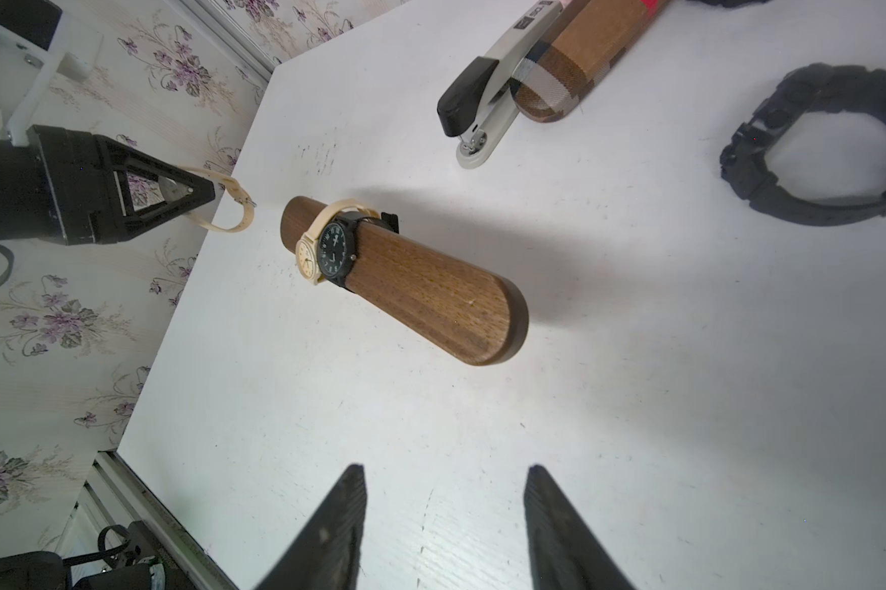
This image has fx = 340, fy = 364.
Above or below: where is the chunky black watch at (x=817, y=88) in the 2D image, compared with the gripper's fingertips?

above

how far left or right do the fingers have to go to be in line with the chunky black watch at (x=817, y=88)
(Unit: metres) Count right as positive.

0.189

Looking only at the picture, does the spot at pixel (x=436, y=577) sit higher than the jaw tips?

no

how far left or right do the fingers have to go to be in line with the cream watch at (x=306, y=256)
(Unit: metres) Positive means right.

-0.110

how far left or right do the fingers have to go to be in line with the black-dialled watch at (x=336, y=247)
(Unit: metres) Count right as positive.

-0.078

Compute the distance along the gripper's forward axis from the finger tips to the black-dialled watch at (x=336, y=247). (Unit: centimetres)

17.6

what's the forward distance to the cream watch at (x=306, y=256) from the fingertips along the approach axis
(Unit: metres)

0.195

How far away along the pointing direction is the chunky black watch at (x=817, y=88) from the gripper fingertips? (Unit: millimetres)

134

